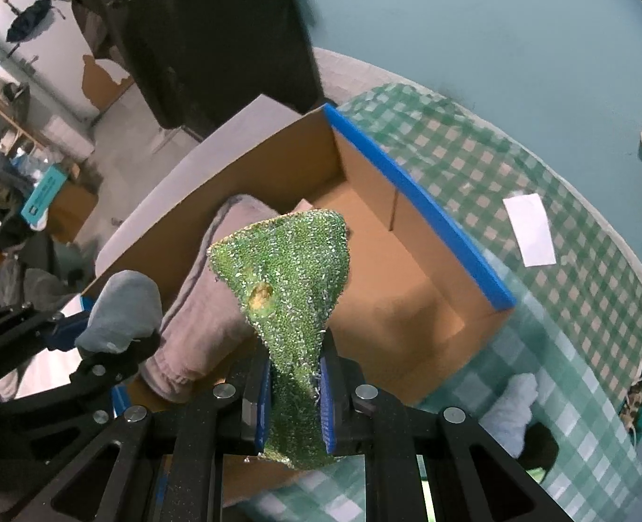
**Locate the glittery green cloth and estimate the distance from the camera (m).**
(290, 284), 0.10m

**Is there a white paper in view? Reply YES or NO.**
YES.

